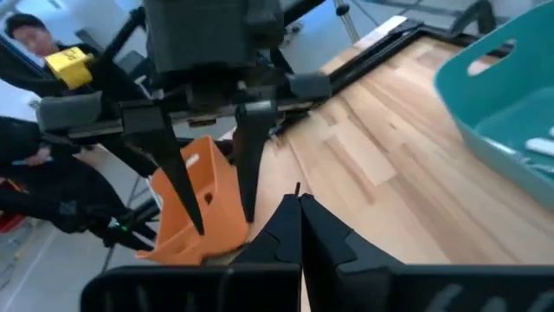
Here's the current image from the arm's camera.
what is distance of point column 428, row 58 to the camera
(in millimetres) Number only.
577

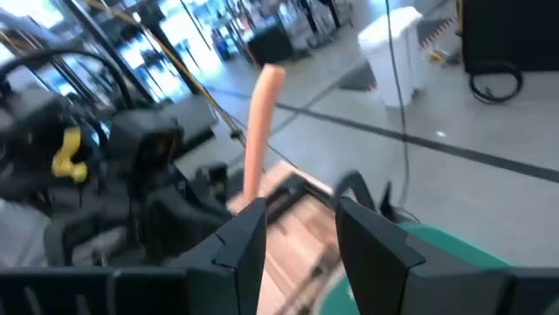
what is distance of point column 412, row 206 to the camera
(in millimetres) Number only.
1503

